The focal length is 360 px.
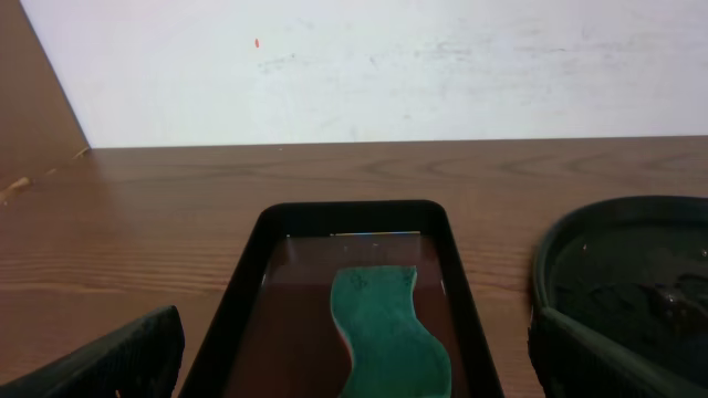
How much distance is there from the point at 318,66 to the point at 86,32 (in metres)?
0.360

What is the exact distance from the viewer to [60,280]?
359 mm

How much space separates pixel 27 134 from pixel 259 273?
49.9 cm

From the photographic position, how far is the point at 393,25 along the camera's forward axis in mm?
516

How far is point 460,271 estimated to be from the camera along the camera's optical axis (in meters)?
0.285

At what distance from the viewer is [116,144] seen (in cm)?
64.9

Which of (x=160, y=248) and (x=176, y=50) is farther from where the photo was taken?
(x=176, y=50)

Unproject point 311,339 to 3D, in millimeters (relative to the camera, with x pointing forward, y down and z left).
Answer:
(282, 110, 36)

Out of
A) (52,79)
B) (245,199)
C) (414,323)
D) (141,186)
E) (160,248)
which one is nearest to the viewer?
(414,323)

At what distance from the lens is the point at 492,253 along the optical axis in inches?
14.25

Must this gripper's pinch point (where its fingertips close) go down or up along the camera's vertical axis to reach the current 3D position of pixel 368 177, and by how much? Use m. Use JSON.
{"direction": "up", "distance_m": 0.066}

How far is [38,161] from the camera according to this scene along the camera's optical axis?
0.568 meters

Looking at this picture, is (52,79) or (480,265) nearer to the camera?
(480,265)

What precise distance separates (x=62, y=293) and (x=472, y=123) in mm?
575

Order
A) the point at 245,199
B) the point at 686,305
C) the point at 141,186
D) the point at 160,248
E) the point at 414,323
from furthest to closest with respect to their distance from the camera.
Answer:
the point at 141,186, the point at 245,199, the point at 160,248, the point at 686,305, the point at 414,323

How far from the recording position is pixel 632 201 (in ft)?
1.273

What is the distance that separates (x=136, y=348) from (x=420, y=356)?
7.61 inches

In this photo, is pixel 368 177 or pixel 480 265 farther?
pixel 368 177

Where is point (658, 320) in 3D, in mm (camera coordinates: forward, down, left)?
(280, 95, -237)

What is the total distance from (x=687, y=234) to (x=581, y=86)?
278 mm

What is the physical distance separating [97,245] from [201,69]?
0.310 meters

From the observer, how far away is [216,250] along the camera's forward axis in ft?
1.270

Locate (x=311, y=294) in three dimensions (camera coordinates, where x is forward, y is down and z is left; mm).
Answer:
(324, 85, 41)

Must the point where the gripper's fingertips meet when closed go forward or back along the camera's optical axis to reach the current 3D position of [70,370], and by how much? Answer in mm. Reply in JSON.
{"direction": "back", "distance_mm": 34}

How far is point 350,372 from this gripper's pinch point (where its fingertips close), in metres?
0.157

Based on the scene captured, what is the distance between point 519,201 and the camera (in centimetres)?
43.8

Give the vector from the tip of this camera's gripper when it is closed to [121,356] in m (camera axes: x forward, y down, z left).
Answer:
(-0.023, -0.002, 0.047)
